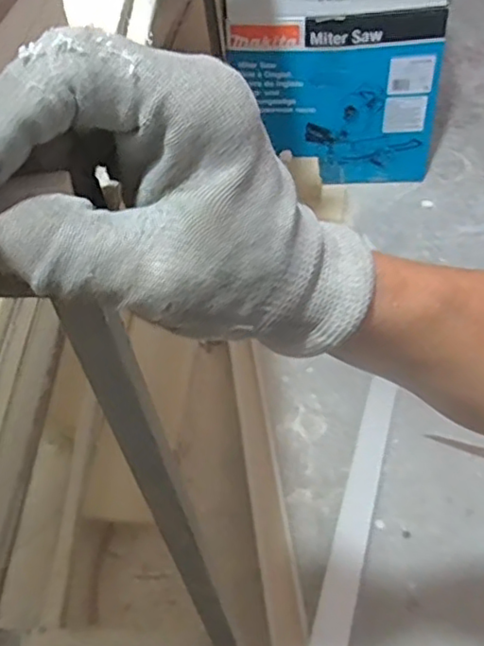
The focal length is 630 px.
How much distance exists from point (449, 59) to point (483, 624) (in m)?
1.485

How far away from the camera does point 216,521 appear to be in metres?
0.860

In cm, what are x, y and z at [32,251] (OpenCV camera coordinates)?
(-5.2, -1.8, 15.3)

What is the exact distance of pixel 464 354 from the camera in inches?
9.74

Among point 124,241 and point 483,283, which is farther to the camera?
point 483,283

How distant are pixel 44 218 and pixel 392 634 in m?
0.744

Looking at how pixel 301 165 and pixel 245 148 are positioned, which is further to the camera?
pixel 301 165

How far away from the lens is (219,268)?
0.558 ft

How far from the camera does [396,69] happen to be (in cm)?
113.1

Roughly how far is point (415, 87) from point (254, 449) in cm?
74.8

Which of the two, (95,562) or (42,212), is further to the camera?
(95,562)

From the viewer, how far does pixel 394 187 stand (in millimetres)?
1314

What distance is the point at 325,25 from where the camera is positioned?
106.7cm

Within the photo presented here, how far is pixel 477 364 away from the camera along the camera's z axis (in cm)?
25.1

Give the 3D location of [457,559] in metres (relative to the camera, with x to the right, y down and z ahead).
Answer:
(0.257, 0.279, 0.821)

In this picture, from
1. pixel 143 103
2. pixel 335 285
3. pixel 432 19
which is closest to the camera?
pixel 143 103

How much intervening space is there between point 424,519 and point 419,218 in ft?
2.019

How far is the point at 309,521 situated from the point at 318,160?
733 mm

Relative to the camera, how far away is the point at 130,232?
0.159m

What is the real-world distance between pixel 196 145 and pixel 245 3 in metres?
1.044

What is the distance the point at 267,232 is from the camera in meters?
0.178

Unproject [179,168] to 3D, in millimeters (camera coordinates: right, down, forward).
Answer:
(-17, -41, 162)

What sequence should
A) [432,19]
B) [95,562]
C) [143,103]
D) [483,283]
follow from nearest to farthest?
[143,103] → [483,283] → [95,562] → [432,19]
